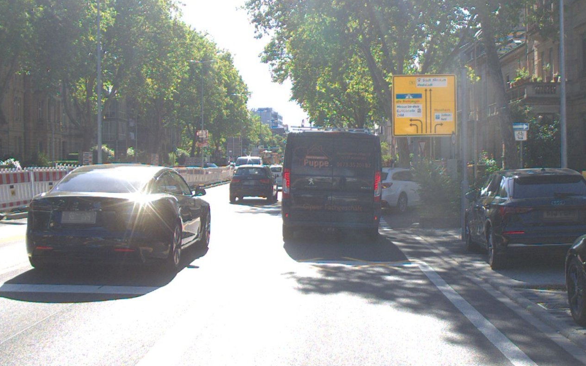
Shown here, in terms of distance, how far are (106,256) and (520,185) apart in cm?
576

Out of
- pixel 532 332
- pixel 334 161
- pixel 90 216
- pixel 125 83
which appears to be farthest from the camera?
pixel 125 83

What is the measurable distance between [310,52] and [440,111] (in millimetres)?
7928

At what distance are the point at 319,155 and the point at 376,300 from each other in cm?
654

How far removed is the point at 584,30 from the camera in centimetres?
3701

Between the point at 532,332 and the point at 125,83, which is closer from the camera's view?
the point at 532,332

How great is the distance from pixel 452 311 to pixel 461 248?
612 cm

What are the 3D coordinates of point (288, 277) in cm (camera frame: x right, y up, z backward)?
(-5, -122, -1015)

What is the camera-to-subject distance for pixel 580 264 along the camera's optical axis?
702 centimetres

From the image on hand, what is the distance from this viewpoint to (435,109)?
38617mm

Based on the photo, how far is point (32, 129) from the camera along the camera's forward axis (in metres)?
80.7

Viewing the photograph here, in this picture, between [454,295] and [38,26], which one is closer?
[454,295]

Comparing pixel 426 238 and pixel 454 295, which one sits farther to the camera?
pixel 426 238

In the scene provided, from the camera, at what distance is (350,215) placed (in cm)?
1465

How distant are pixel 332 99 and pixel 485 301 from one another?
69.1m

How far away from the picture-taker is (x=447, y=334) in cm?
679

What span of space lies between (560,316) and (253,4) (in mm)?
37306

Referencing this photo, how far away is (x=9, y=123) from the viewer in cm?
7643

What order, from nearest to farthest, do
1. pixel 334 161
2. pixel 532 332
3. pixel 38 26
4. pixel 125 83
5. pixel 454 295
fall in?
pixel 532 332, pixel 454 295, pixel 334 161, pixel 38 26, pixel 125 83

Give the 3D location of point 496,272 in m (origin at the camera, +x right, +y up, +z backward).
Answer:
(2.91, -1.22, -10.57)

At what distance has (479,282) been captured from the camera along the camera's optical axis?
9.77 m

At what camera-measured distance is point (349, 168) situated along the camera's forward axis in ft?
48.0

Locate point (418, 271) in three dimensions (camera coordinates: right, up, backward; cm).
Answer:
(184, -123, -1084)
